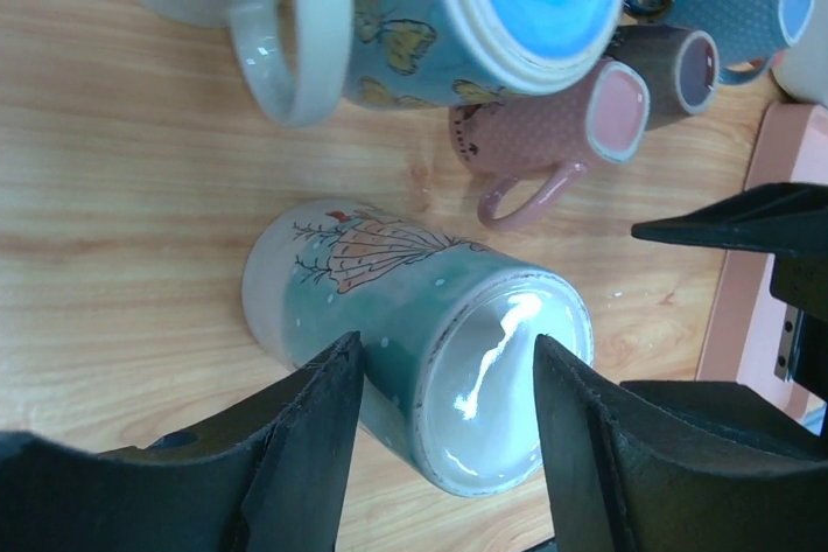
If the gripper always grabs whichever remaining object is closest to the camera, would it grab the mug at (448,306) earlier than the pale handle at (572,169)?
yes
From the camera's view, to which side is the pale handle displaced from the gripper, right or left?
right
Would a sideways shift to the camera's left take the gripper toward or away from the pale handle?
away from
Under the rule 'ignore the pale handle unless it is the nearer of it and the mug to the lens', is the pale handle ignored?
yes
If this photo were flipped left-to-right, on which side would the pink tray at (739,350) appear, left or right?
left
